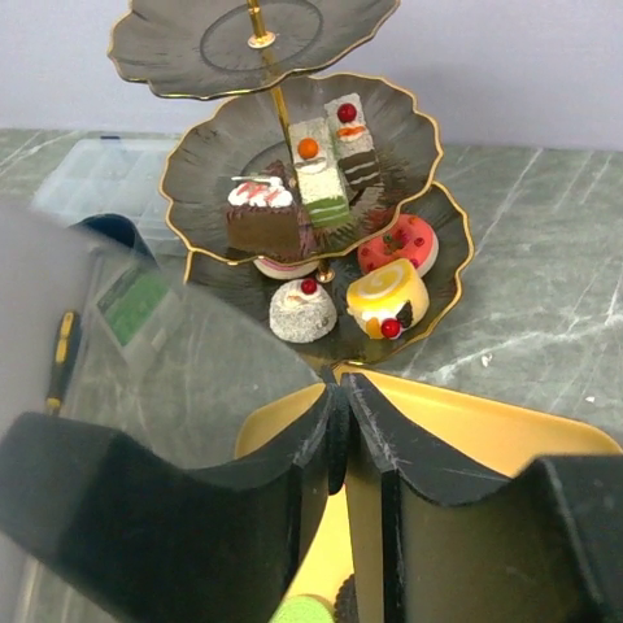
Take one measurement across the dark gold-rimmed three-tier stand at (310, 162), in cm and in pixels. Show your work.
Real size ~ 20.0 cm
Edge pixels: (168, 208), (435, 123)
Apparent size = sqrt((435 - 168)**2 + (208 - 123)**2) = 280 px
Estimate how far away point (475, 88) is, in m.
0.543
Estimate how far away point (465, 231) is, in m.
0.471
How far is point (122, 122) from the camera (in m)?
0.747
